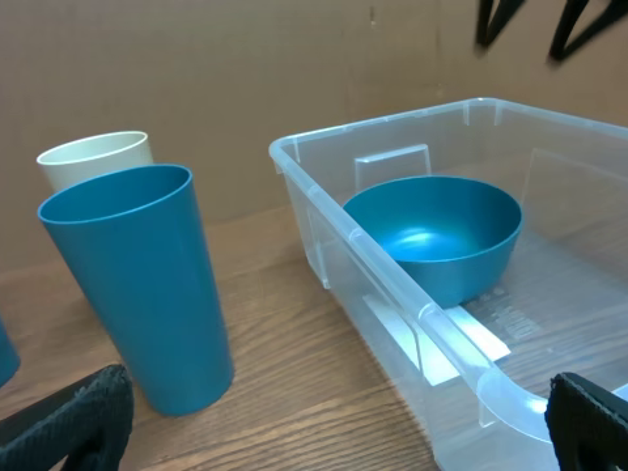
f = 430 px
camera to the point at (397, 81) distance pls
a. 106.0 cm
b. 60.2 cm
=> b. 60.2 cm
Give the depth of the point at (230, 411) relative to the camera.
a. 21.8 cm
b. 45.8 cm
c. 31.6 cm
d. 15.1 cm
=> c. 31.6 cm
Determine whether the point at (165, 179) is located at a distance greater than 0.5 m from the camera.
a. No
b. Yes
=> a. No
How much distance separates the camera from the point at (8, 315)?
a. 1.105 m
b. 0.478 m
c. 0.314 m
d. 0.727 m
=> b. 0.478 m
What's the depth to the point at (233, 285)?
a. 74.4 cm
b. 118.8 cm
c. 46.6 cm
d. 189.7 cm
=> c. 46.6 cm
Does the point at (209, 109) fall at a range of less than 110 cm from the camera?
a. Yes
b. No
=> a. Yes
